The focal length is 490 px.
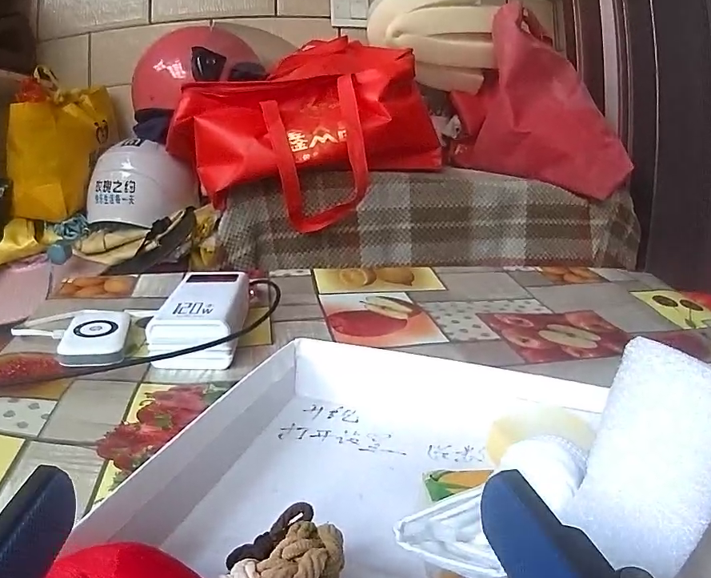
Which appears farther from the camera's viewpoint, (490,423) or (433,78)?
(433,78)

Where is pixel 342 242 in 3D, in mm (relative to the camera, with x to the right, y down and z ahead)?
(-19, -72, 754)

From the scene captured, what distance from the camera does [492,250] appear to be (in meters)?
0.784

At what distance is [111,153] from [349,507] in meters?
0.770

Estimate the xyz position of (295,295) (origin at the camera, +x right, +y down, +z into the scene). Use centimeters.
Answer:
(-6.6, 0.6, 54.5)

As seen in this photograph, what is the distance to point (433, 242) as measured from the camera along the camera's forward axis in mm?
773

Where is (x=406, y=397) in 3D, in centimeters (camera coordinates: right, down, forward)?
(3.3, 6.6, 30.0)

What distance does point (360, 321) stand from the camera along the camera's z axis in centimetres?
48.0

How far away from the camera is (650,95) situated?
76.3 cm

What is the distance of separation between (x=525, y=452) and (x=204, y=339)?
0.840ft

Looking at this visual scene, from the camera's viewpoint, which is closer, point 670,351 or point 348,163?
point 670,351

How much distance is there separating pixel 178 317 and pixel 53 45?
3.014 feet

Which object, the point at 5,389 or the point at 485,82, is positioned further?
the point at 485,82

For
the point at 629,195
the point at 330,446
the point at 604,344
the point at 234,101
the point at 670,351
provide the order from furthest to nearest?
the point at 629,195
the point at 234,101
the point at 604,344
the point at 330,446
the point at 670,351

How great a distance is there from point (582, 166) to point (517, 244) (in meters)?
0.173

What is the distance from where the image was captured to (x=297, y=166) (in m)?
0.689

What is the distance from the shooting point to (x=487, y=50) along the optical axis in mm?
774

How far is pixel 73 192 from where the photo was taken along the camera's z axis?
2.463 feet

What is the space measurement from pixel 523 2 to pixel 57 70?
3.588ft

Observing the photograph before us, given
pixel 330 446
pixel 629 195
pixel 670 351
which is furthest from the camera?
pixel 629 195

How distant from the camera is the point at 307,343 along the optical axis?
0.319 meters

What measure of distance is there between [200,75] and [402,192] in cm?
38.2

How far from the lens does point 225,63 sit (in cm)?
76.0
